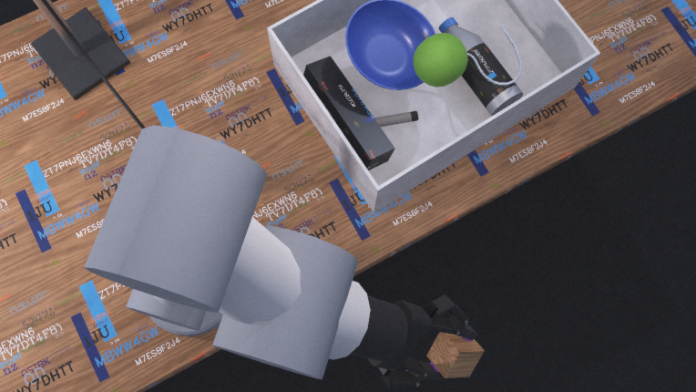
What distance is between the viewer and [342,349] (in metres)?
0.663

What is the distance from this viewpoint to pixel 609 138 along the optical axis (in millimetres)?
1921

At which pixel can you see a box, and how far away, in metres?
(349, 112), 1.091 metres

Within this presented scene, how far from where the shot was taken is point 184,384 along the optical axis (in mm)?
1729

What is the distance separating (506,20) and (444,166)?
0.292m

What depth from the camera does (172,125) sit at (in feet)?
3.775

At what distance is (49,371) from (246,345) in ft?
1.911

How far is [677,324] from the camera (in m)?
1.782

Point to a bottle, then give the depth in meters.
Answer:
[488, 66], 1.117 meters

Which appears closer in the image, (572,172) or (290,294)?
(290,294)

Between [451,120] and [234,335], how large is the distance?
658mm

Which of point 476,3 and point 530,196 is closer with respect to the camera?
point 476,3

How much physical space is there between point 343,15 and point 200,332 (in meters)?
0.546

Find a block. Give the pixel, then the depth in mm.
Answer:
(455, 355), 794 mm

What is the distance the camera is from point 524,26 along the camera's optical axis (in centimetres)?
120.5

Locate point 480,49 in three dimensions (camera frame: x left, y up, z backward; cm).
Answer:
(-20.9, 23.1, -112.6)

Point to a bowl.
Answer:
[386, 42]

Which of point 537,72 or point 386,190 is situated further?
point 537,72

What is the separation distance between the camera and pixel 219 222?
511mm

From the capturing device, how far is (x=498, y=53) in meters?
1.191

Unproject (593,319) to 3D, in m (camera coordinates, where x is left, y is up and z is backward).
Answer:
(-0.617, -0.310, -1.784)
